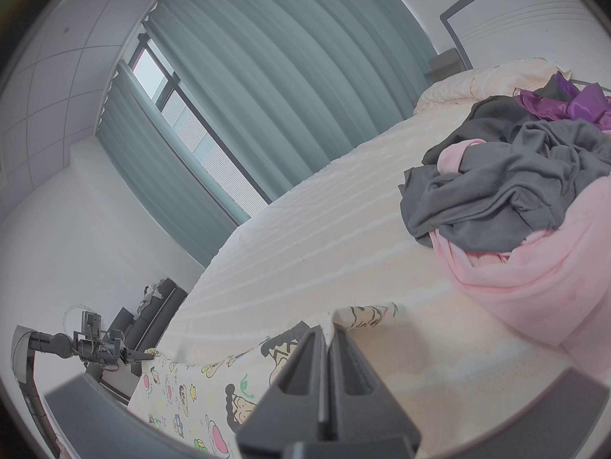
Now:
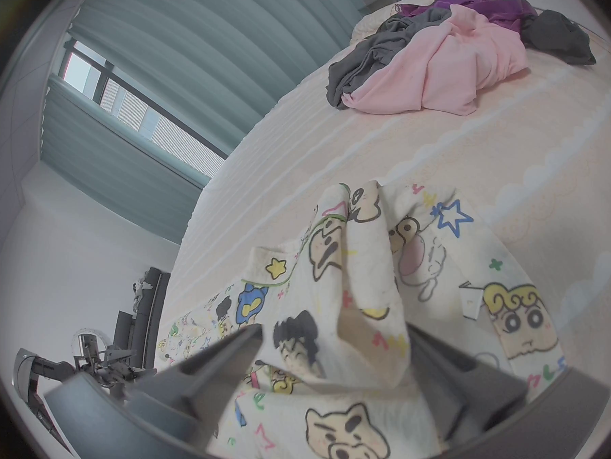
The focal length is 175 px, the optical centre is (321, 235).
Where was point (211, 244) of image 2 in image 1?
[215, 336]
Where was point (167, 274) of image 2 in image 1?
[181, 293]
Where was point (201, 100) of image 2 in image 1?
[257, 141]
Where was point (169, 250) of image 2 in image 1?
[191, 268]
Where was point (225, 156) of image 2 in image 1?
[268, 200]
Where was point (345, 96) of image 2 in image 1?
[440, 241]
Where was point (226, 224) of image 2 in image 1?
[235, 328]
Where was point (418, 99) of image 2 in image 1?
[562, 337]
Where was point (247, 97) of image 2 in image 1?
[301, 148]
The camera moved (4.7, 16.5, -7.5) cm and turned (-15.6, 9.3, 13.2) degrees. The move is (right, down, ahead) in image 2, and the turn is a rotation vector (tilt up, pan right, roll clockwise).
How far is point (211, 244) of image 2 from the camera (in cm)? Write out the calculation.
In image 1: (215, 336)
Lens distortion: too large to triangulate
Depth by eye ≈ 41.2 cm
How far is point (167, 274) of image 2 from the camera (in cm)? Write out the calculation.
In image 1: (181, 293)
Lens distortion: too large to triangulate
Depth by eye ≈ 173.1 cm
